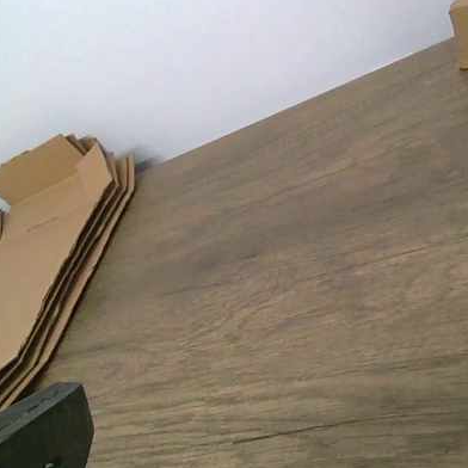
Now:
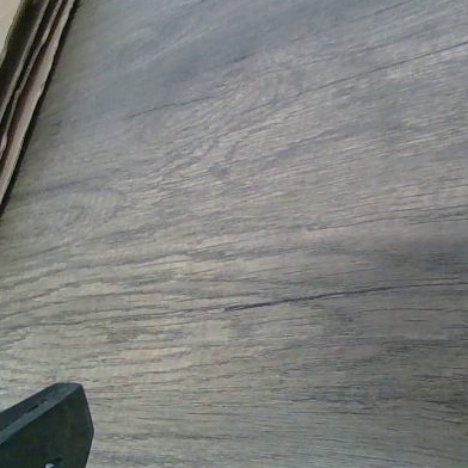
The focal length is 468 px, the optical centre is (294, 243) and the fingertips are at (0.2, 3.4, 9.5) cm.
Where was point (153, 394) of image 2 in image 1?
out of view
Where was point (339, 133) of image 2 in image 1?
[321, 311]
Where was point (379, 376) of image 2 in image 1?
out of view
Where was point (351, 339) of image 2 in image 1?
[328, 460]
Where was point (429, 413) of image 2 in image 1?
out of view
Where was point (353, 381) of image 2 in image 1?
out of view
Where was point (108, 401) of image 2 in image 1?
out of view
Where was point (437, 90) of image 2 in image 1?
[387, 283]
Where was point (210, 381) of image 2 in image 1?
out of view
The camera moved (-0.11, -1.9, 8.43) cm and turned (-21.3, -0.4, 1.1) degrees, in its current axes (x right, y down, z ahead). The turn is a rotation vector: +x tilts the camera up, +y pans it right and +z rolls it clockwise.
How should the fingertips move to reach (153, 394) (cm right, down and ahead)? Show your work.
Same point in image 1: out of view, so can't triangulate
Estimated depth ≈ 20.7 cm
Right of the camera = (x - centre x) * depth / focal length = (153 - 294) * 20.7 / 468 = -6.2 cm
Down from the camera = (y - centre y) * depth / focal length = (394 - 243) * 20.7 / 468 = 6.7 cm
Offset = (right, down, depth) - fingertips = (-6.2, 6.7, 20.7) - (0.2, 3.4, 9.5) = (-6.4, 3.3, 11.2) cm
Between the fingers? no
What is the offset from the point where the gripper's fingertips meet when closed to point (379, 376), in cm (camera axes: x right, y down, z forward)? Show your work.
Same point in image 1: out of view, so can't triangulate
Estimated depth ≈ 16.3 cm
Right of the camera = (x - centre x) * depth / focal length = (379 - 294) * 16.3 / 468 = 3.0 cm
Down from the camera = (y - centre y) * depth / focal length = (376 - 243) * 16.3 / 468 = 4.6 cm
Offset = (right, down, depth) - fingertips = (3.0, 4.6, 16.3) - (0.2, 3.4, 9.5) = (2.8, 1.2, 6.8) cm
Between the fingers? no
